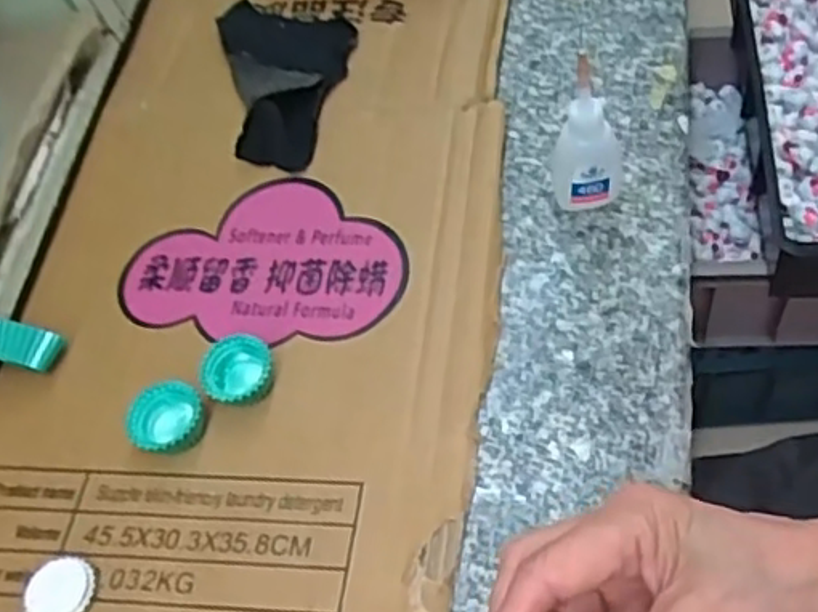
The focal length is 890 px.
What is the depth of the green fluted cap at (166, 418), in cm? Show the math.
Edge pixels: (125, 419), (206, 419)
Physical size ≈ 3.6 cm
Size in pixels = 206 - 125 = 81 px
Distance = focal length · physical size / size in pixels = 890 · 3.6 / 81 = 39.6 cm
